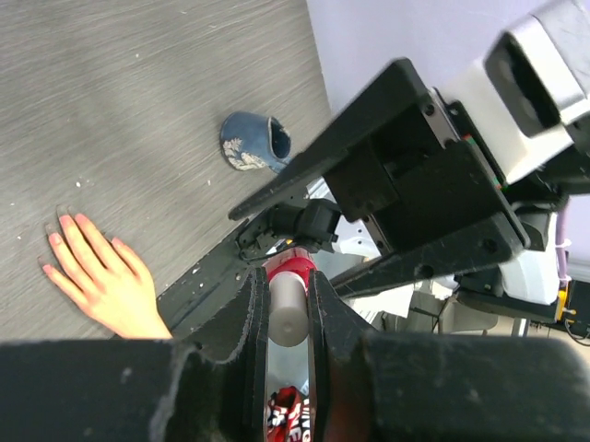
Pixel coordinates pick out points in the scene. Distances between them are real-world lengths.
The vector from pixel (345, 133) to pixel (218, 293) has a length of 18.8in.
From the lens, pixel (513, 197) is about 10.0in away.
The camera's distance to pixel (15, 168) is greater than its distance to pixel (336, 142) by 7.0in.
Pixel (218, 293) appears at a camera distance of 23.8in.
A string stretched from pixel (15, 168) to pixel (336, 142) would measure 13.9in.
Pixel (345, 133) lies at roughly 7.2in from the camera.
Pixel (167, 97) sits 18.9in from the camera.
